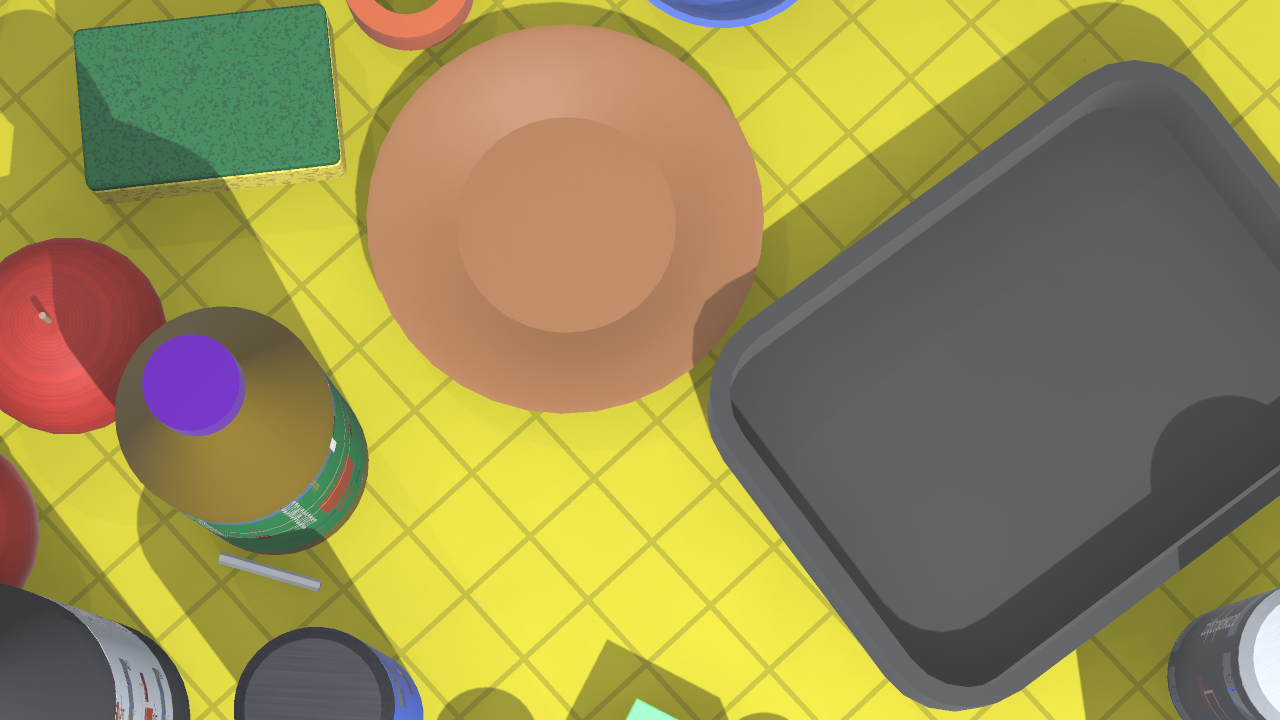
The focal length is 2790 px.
> Looking at this photo, what's the depth of the tray near (1023, 388) (cm)? Return JSON.
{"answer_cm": 106.2}
> Looking at this photo, what's the depth of the sponge near (209, 104) (cm)? Return JSON.
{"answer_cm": 105.1}
> Looking at this photo, what's the depth of the plate near (565, 219) (cm)? Return JSON.
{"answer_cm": 107.1}
> Looking at this photo, what's the depth of the bottle near (241, 431) (cm)? Return JSON.
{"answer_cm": 88.2}
> Looking at this photo, what's the depth of the point at (456, 330) (cm)? Return JSON.
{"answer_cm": 105.5}
> Looking at this photo, what's the depth of the point at (639, 110) (cm)? Return JSON.
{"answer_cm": 107.2}
> Along the viewing direction, how far away is the point at (1236, 421) (cm)? Return JSON.
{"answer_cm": 106.0}
